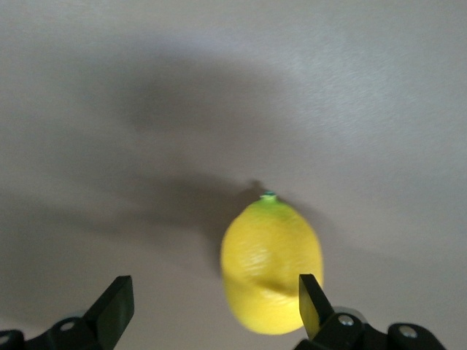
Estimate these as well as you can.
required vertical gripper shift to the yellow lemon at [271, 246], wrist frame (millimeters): 24 up
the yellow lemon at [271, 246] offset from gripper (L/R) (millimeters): 30 right
